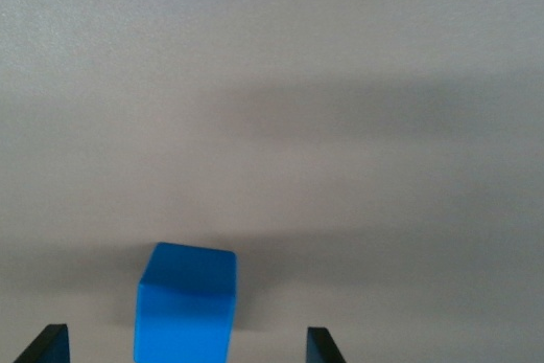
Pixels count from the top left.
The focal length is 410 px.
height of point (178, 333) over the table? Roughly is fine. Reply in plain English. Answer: Its height is 49 mm.
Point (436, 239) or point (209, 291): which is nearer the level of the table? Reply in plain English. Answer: Point (436, 239) is lower.
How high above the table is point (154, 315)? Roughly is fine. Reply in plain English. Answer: Its height is 49 mm.
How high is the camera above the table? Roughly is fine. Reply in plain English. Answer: It's 221 mm up.
